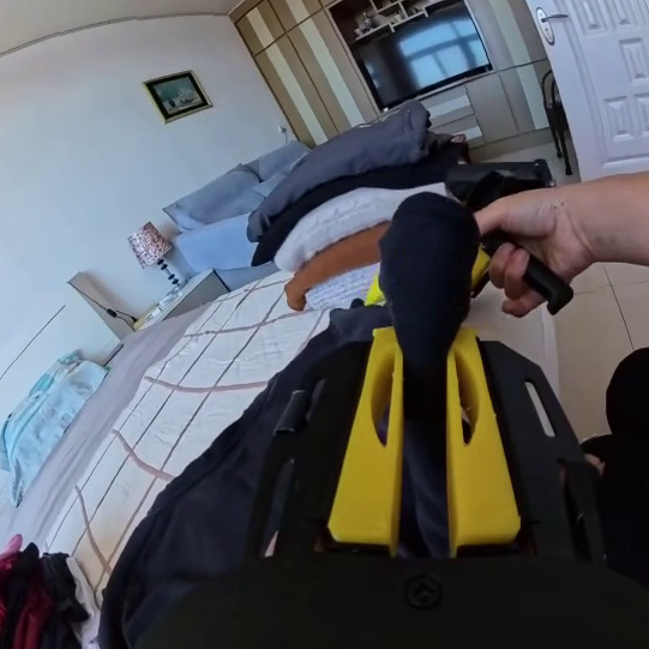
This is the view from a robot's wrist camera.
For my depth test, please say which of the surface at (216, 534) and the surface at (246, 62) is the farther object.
The surface at (246, 62).
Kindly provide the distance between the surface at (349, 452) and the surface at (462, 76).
146.6 inches.
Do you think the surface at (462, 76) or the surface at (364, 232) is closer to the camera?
The surface at (364, 232).
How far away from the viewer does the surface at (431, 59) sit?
103.2 inches.
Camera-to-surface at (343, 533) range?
2.4 inches.
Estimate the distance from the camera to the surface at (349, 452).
3.0 inches.
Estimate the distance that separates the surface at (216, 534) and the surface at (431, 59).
150.0 inches.
